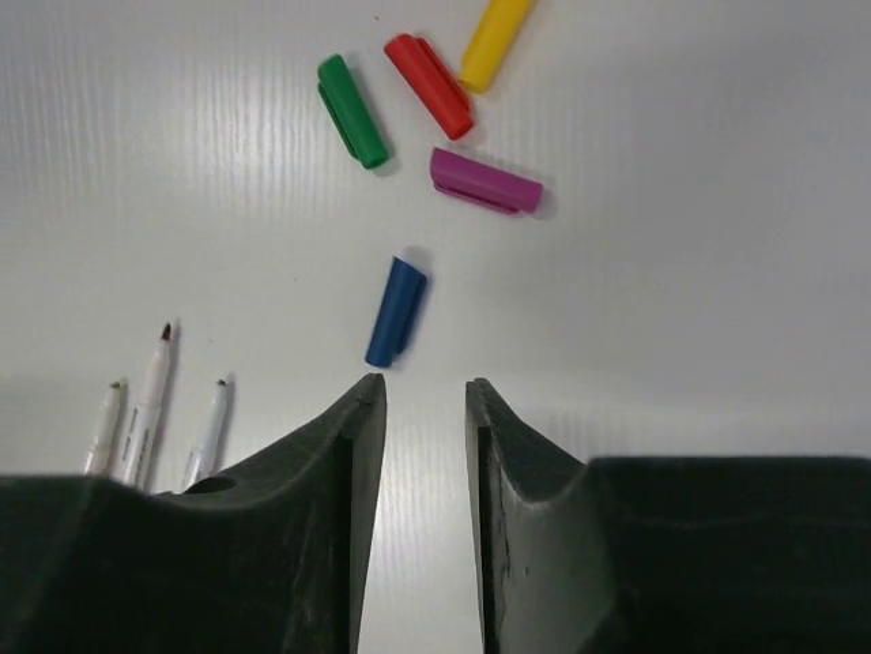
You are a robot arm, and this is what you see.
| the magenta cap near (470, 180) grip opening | 0.014 meters |
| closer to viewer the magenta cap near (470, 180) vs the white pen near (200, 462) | the magenta cap |
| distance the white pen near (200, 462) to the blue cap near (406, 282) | 0.118 meters |
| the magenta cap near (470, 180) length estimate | 0.041 meters |
